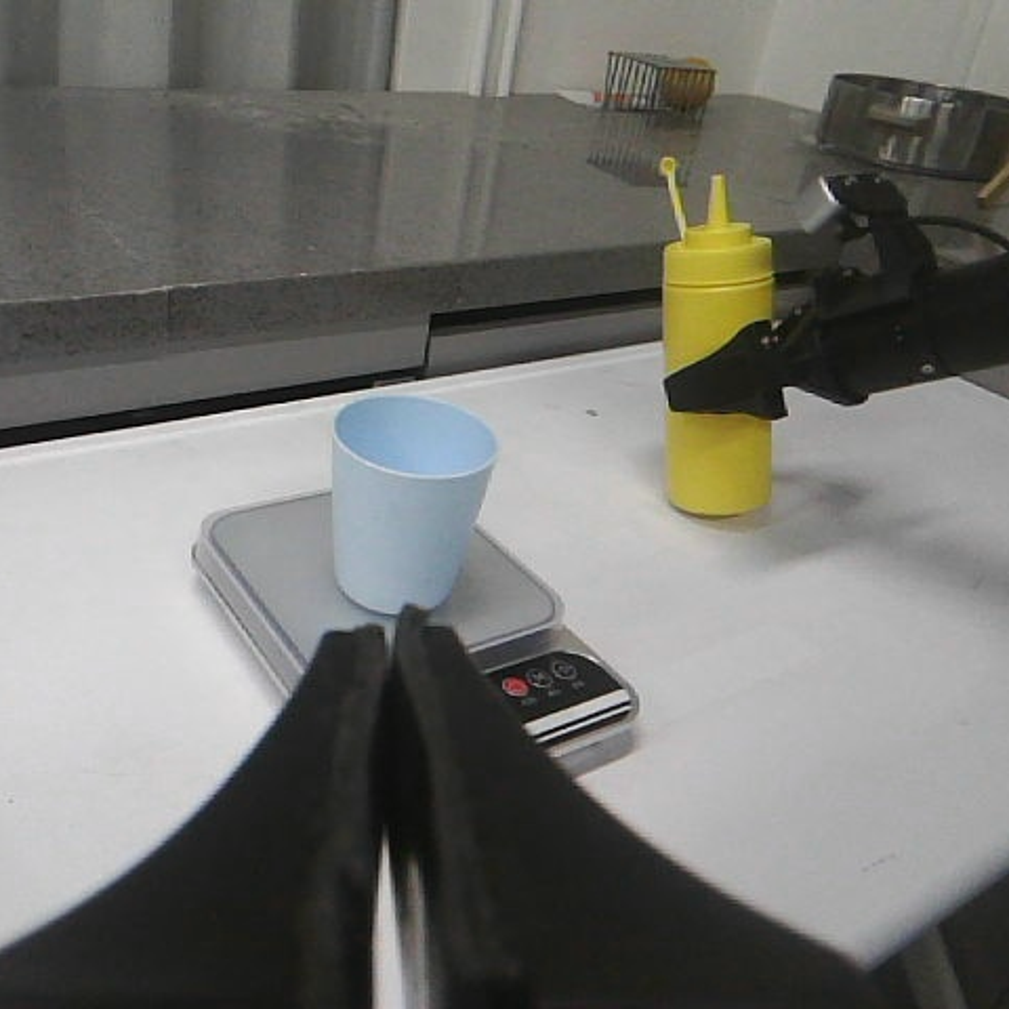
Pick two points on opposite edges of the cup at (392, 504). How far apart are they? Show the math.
Physical size ≈ 6.4 cm
Edge pixels: (333, 504), (480, 504)
Size in the image = 480 - 333 = 147 px
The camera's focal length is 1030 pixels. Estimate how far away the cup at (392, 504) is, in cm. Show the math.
Distance from the camera = focal length * physical size / size in the image = 1030 * 6.4 / 147 = 44.8 cm
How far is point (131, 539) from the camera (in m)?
0.564
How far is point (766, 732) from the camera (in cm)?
48.5
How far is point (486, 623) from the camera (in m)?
0.477
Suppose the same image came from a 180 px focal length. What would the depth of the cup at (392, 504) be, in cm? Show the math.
Distance from the camera = focal length * physical size / size in the image = 180 * 6.4 / 147 = 7.8 cm
